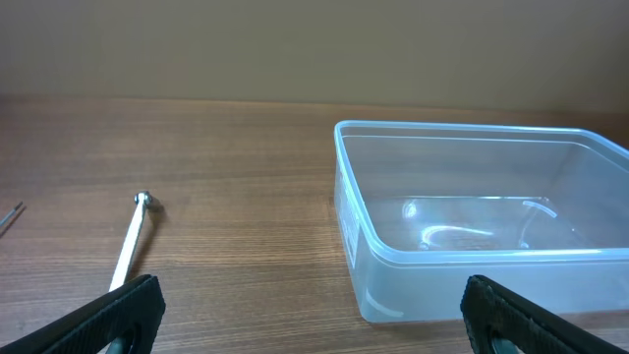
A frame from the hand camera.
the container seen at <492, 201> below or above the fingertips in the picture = above
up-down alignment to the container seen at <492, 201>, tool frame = down: 13.2 cm
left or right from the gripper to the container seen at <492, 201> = right
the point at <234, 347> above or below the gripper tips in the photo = below
